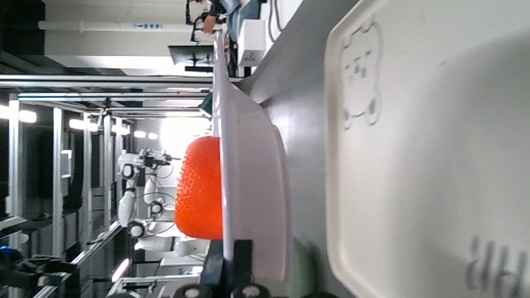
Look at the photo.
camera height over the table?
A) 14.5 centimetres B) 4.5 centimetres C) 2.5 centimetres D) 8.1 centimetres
A

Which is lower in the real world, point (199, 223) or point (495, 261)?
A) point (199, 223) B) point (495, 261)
B

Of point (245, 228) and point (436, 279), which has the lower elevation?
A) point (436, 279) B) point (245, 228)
A

